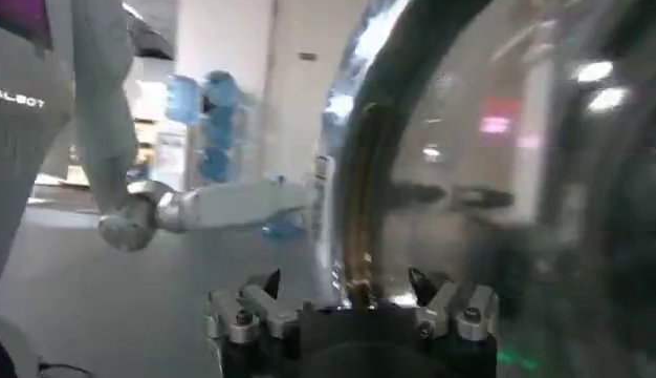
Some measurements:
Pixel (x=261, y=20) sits 7 ft from the camera.
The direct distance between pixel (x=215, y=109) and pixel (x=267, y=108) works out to 1 ft.
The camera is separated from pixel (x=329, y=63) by 7 ft.
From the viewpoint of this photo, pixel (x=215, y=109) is 7 ft away.
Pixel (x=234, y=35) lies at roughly 7 ft from the camera.
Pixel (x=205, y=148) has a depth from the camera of 7 ft.
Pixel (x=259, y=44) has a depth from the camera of 7 ft.
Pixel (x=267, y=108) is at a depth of 7 ft.
